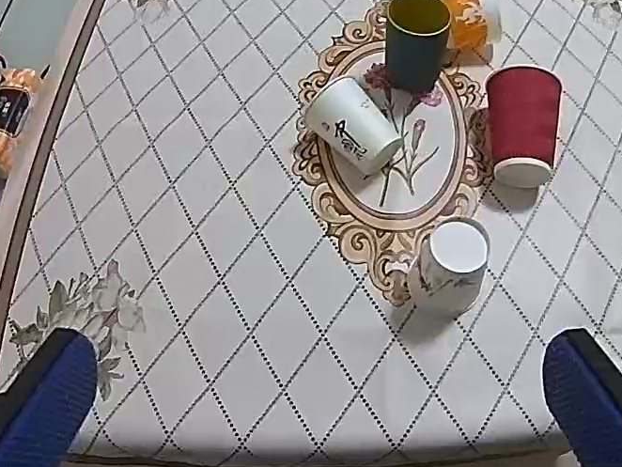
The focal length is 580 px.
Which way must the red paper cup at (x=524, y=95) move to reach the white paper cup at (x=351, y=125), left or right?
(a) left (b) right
a
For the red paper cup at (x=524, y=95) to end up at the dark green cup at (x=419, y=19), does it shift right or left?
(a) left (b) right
a
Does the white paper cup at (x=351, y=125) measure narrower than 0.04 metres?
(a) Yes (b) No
b
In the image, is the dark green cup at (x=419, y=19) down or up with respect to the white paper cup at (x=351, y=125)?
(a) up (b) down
a
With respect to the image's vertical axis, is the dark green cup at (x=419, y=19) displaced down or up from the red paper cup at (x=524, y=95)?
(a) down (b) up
b
